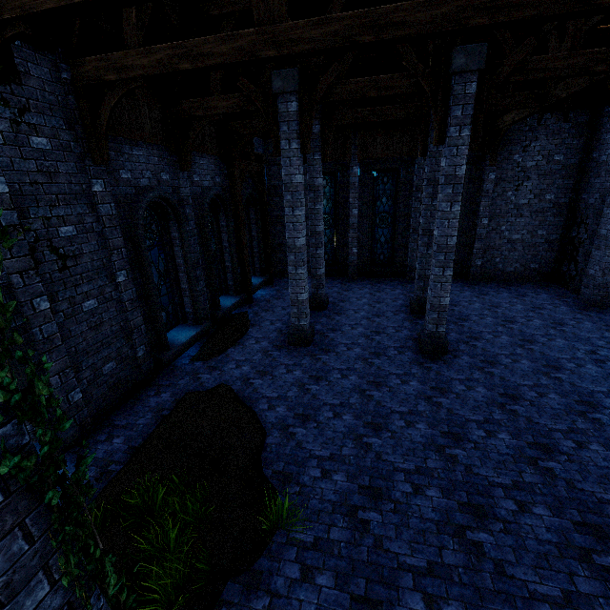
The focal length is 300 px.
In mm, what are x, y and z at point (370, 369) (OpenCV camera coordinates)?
(1769, 1744, 8266)

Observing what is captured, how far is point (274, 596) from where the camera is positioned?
3.71 metres

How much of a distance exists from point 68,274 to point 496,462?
8.59 meters

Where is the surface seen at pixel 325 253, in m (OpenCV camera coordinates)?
(1.14, -2.89, 16.97)

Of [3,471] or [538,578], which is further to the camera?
[538,578]

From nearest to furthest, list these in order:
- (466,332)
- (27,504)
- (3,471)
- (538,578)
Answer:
1. (3,471)
2. (27,504)
3. (538,578)
4. (466,332)

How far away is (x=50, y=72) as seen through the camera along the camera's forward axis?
5.41 meters

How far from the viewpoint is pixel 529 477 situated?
506 cm

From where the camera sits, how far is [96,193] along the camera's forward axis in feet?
20.7

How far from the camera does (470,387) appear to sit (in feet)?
24.1

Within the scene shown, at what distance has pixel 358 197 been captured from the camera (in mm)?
15367

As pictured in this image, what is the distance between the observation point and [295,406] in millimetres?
6965

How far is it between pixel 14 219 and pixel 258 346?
641 centimetres

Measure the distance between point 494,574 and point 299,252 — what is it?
7314 millimetres

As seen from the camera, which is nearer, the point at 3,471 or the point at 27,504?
the point at 3,471

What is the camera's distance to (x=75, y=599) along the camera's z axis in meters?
2.11

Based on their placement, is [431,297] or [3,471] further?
[431,297]

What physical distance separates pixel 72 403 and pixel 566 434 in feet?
31.5

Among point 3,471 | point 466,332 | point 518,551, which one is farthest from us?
point 466,332

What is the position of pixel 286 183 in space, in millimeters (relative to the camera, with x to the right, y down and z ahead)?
(-494, -3228, 8102)

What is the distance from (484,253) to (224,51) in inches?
556

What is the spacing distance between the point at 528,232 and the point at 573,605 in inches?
570

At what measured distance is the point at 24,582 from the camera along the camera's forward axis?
1792 millimetres
